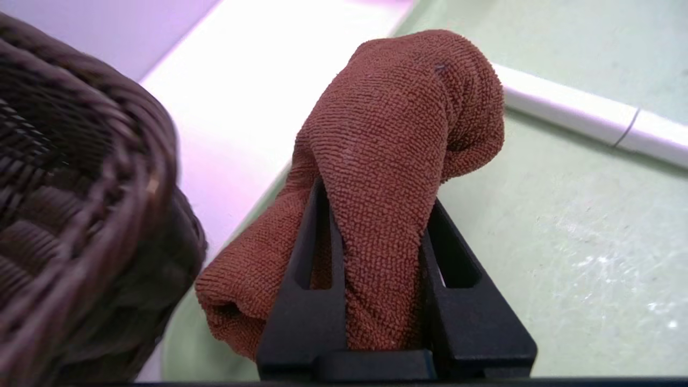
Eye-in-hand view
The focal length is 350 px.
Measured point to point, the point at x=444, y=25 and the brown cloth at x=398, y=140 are 16.7 centimetres apart.
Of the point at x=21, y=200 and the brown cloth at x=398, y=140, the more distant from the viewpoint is the point at x=21, y=200.
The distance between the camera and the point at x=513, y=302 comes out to 14.9 centimetres.
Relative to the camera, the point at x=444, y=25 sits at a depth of 22.7 centimetres.
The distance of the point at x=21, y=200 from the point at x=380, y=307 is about 24.3 centimetres.
